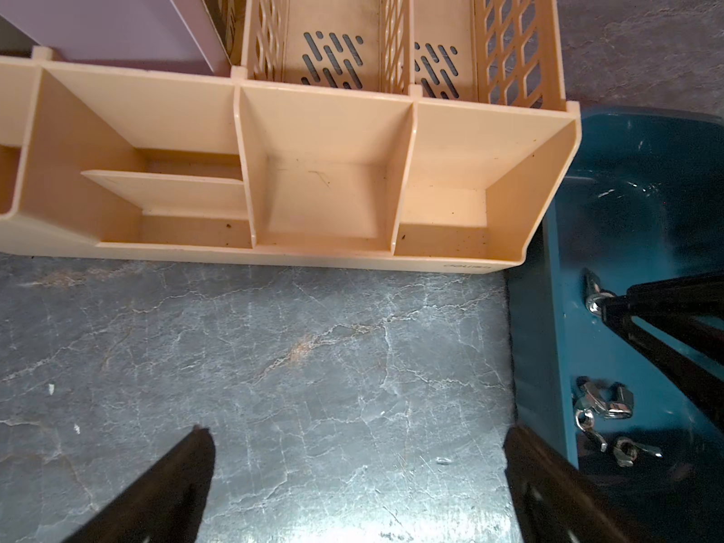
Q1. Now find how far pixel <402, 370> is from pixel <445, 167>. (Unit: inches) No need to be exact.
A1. 5 inches or so.

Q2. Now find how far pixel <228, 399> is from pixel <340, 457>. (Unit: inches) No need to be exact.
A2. 3 inches or so.

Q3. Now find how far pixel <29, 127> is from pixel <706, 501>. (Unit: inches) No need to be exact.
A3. 17 inches or so.

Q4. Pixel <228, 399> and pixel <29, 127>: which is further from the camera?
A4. Pixel <228, 399>.

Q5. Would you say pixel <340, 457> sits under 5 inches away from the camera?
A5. No.

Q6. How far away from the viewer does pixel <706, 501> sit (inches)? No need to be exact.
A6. Maybe 8 inches.

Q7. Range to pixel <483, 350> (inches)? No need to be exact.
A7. About 9 inches from the camera.

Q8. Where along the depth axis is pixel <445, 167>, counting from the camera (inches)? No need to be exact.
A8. The depth is 8 inches.

